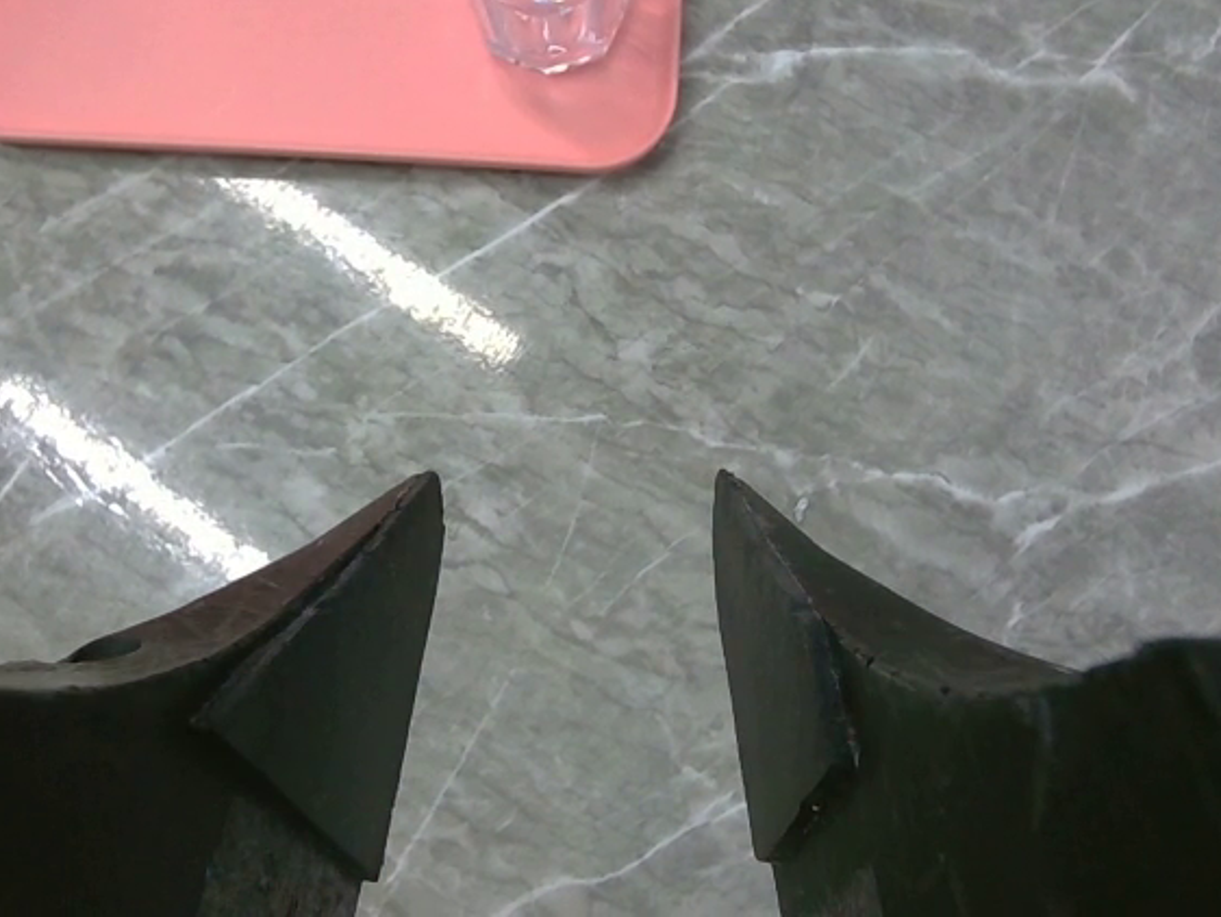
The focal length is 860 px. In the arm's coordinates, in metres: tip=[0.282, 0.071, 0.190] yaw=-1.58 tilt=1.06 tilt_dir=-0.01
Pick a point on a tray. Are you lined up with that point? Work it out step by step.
Tray: pixel (207, 14)
Going straight down, the gripper lands at: (594, 526)
Offset right in the picture ≈ -0.166 m
Offset up in the picture ≈ 0.213 m
Picture right, in the arm's axes = (cos(yaw), sin(yaw)) = (cos(-1.58), sin(-1.58)) = (-0.009, -1.000)
Picture up, in the arm's axes = (-sin(yaw), cos(yaw)) = (1.000, -0.009)
Move = offset right * picture right + offset up * picture up = -0.166 * (-0.009, -1.000) + 0.213 * (1.000, -0.009) = (0.214, 0.164) m
Target = tip + move = (0.282, 0.071) + (0.214, 0.164) = (0.496, 0.235) m
Distance to move = sqrt(0.214^2 + 0.164^2) = 0.270 m
Lined up (within 0.02 m)? 0.270 >= 0.02, so no
